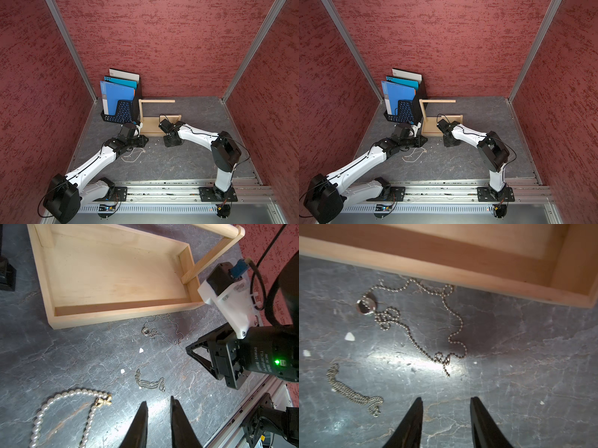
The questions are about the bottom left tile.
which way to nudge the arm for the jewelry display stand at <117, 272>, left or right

left

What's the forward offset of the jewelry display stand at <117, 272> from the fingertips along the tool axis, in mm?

205

